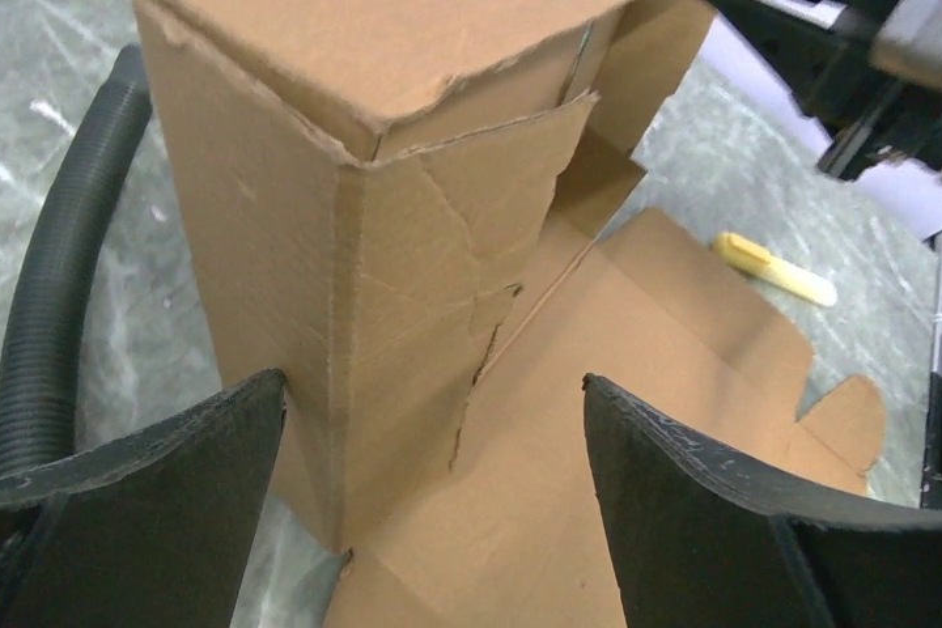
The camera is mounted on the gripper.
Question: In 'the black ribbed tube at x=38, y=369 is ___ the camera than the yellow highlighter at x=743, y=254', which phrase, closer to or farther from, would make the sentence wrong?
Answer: farther from

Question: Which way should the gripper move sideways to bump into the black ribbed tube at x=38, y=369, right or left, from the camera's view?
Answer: left

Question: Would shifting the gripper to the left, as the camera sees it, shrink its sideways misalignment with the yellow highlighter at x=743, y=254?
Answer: no

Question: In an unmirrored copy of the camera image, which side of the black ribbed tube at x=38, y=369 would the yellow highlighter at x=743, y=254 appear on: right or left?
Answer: right

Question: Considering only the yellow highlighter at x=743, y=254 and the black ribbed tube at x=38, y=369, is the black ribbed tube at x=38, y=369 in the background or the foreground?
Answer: the foreground

